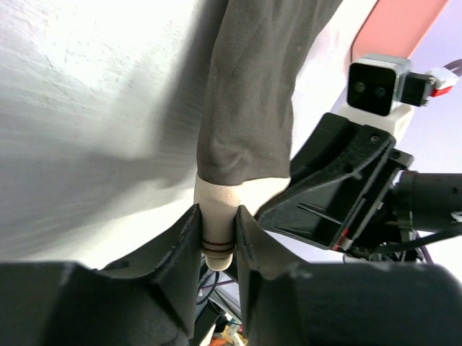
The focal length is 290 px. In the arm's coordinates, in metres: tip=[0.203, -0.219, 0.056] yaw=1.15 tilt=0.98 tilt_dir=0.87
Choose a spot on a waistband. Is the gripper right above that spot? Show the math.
Waistband: pixel (216, 213)
Spot straight below the gripper: (159, 167)
Gap right in the picture ~ -0.007 m, ignoring height (the point only appears right of the landing spot because of the viewpoint)
Gap up in the picture ~ 0.016 m, ignoring height (the point only appears below the landing spot because of the viewpoint)
Picture right, in the arm's axes = (cos(yaw), sin(yaw)) = (cos(1.15), sin(1.15)) = (0.408, 0.913)
Picture up, in the arm's axes = (-sin(yaw), cos(yaw)) = (-0.913, 0.408)
Move = gap right * picture right + gap up * picture up = -0.007 * (0.408, 0.913) + 0.016 * (-0.913, 0.408) = (-0.017, 0.000) m
Goal = tip + move = (0.203, -0.219) + (-0.017, 0.000) = (0.186, -0.219) m
Length of the move = sqrt((-0.017)**2 + 0.000**2) = 0.017 m
Lined up (within 0.02 m)? 0.017 < 0.02, so yes
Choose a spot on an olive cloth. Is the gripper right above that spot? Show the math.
Olive cloth: pixel (245, 108)
Spot straight below the gripper: (159, 167)
Gap right in the picture ~ 0.032 m
Gap up in the picture ~ 0.043 m
Picture right, in the arm's axes = (cos(yaw), sin(yaw)) = (cos(1.15), sin(1.15)) = (0.408, 0.913)
Picture up, in the arm's axes = (-sin(yaw), cos(yaw)) = (-0.913, 0.408)
Move = gap right * picture right + gap up * picture up = 0.032 * (0.408, 0.913) + 0.043 * (-0.913, 0.408) = (-0.026, 0.047) m
Goal = tip + move = (0.203, -0.219) + (-0.026, 0.047) = (0.177, -0.172) m
Length of the move = sqrt((-0.026)**2 + 0.047**2) = 0.054 m
Lined up (within 0.02 m)? 0.054 >= 0.02, so no
